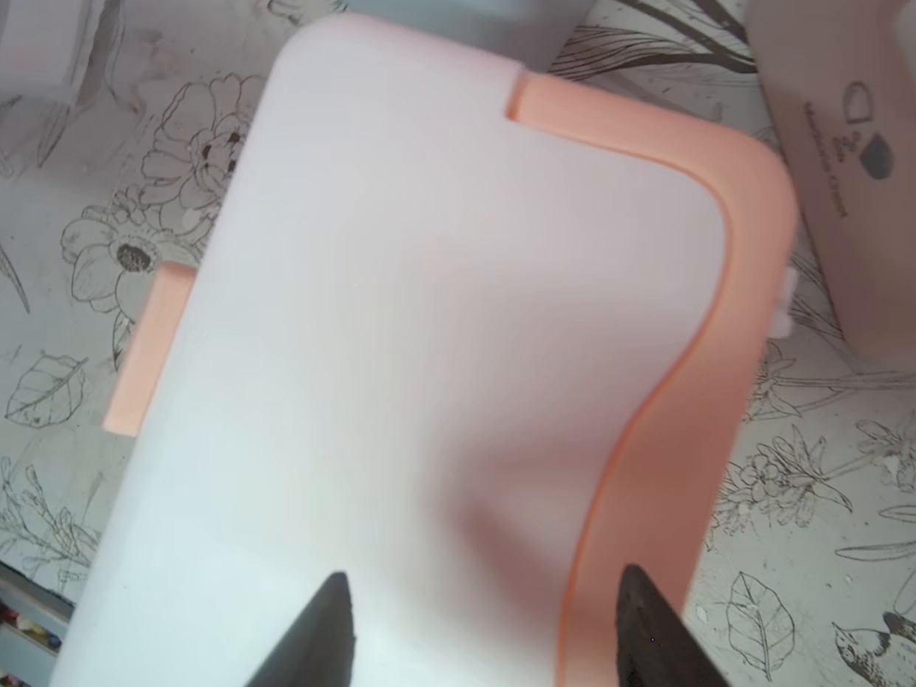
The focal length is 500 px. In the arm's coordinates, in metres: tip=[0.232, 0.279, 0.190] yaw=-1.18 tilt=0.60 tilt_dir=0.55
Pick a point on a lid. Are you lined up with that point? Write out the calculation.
Lid: pixel (402, 341)
Going straight down, the gripper lands at: (499, 548)
Offset right in the image ≈ -0.026 m
Offset up in the image ≈ 0.048 m
Image right, in the arm's axes = (cos(yaw), sin(yaw)) = (cos(-1.18), sin(-1.18)) = (0.381, -0.925)
Image up, in the arm's axes = (-sin(yaw), cos(yaw)) = (0.925, 0.381)
Move = offset right × image right + offset up × image up = -0.026 × (0.381, -0.925) + 0.048 × (0.925, 0.381) = (0.034, 0.042) m
Target = tip + move = (0.232, 0.279) + (0.034, 0.042) = (0.266, 0.321) m
Distance to move = √(0.034² + 0.042²) = 0.054 m
Lined up (within 0.02 m)? 0.054 ≥ 0.02, so no
